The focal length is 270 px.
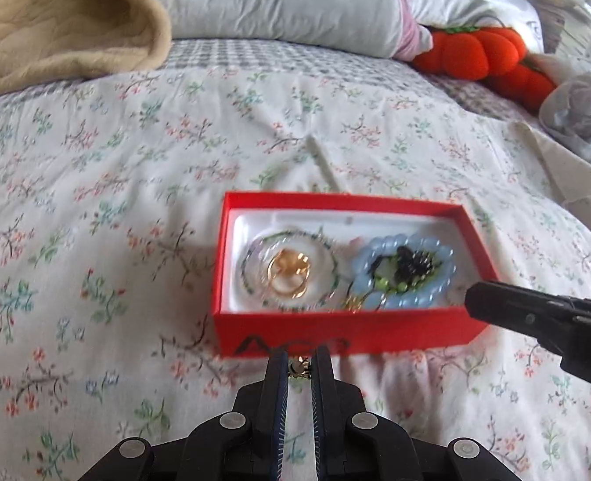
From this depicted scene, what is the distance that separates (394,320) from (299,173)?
201mm

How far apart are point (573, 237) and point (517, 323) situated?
0.360 m

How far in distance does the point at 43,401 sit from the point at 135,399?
6.7cm

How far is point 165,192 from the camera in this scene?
282 millimetres

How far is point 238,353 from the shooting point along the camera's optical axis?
18.8cm

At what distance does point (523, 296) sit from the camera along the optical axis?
0.387ft

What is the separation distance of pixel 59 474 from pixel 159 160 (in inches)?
12.19

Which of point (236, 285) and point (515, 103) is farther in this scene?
point (515, 103)

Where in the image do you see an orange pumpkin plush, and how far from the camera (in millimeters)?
(477, 56), 620 millimeters

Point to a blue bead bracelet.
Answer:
[438, 280]

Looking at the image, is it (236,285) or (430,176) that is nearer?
(236,285)

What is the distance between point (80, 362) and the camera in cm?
16.1

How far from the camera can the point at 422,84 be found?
1.851 ft

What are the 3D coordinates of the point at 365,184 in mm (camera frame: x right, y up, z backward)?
(70, 57, -320)

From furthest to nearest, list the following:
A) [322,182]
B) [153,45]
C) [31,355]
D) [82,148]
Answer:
[153,45] > [82,148] > [322,182] > [31,355]

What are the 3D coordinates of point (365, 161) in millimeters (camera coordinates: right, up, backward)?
(81, 94, -371)

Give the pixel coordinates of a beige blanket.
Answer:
(52,38)

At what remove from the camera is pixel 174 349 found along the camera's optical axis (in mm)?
184

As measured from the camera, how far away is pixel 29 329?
0.167 meters

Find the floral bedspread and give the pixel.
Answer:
(104, 192)

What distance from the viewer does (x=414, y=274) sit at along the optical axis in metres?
0.194

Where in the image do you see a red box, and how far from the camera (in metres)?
(346, 202), 0.223 metres
